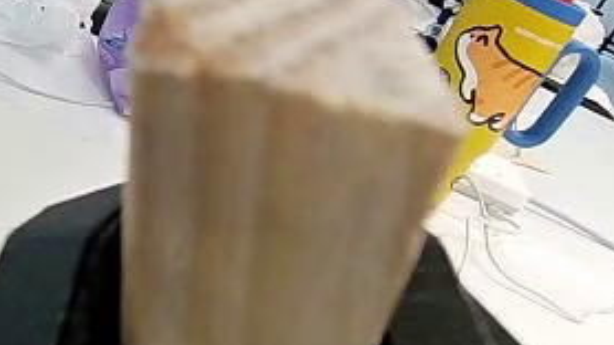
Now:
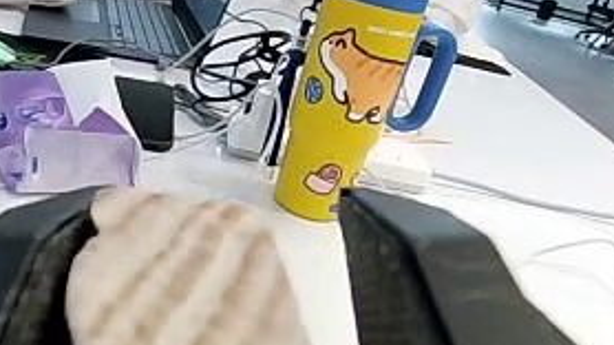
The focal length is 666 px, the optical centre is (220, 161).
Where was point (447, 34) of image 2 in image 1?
[591, 55]
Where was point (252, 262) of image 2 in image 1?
moved
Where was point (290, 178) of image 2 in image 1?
hidden
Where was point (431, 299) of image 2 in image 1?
on the gripper
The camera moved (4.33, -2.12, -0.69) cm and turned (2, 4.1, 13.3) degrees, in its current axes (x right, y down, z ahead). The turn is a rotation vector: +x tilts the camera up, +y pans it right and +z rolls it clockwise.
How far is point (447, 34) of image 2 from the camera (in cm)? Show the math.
Same point in image 1: (591, 55)
Lens distortion: small
With the camera's turn undone = (591, 55) rotated by (-2, -4.1, -13.3) degrees = (499, 8)
Shift in x = 499 - 447 = 52 px
Pixels from centre = 499 - 220 = 279 px
Depth = (focal length · move right - pixels from centre · move ahead) / shift = (666 · 4.33 - 279 · (-0.69)) / 52 = (2883.78 - (-192.51)) / 52 = 3076.29 / 52 = 59.2 cm
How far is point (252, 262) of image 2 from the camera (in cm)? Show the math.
Same point in image 1: it moved, so can't triangulate
Estimated depth ≈ 7.8 cm
